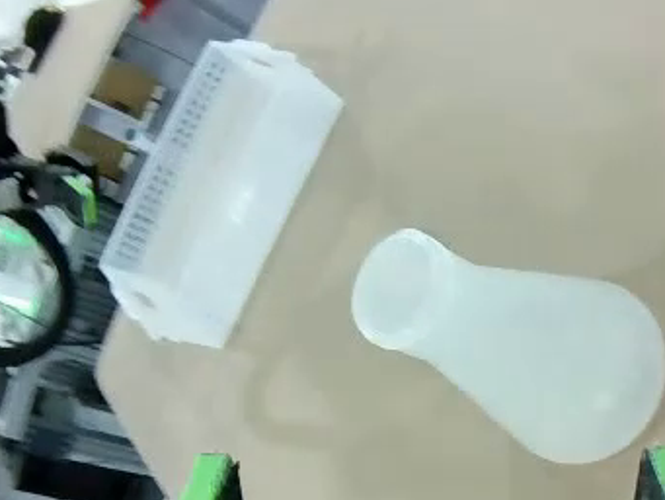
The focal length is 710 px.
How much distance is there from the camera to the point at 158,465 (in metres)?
0.70

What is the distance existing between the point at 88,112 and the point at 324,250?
4.025ft

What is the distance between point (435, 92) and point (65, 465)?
214.6 centimetres

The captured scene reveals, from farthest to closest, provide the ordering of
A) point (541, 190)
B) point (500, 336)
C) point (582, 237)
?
point (541, 190) > point (582, 237) > point (500, 336)

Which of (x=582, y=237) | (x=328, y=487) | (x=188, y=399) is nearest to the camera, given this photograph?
(x=582, y=237)

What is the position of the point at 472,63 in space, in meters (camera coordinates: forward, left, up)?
(0.547, -0.110, 0.151)

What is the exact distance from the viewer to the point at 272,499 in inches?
21.70

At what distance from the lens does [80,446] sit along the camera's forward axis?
1.87 metres

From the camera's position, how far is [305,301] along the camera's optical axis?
604 millimetres

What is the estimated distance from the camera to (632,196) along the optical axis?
15.66 inches

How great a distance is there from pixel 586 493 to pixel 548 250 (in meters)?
0.15

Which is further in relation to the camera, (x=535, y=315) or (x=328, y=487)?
(x=328, y=487)

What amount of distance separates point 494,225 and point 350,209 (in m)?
0.16

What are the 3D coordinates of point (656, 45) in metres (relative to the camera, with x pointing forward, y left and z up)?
(0.420, -0.211, 0.138)

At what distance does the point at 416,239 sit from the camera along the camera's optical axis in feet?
0.92

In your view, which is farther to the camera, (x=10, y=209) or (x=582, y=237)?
(x=10, y=209)

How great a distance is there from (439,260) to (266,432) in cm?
36.3

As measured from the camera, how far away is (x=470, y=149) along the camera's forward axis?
20.29 inches

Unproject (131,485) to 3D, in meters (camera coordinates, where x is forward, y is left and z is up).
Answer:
(2.447, 0.757, -0.852)

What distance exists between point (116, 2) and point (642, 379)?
158.1 cm

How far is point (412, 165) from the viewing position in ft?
1.84

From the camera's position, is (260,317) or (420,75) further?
(260,317)

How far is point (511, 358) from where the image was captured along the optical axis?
0.955ft
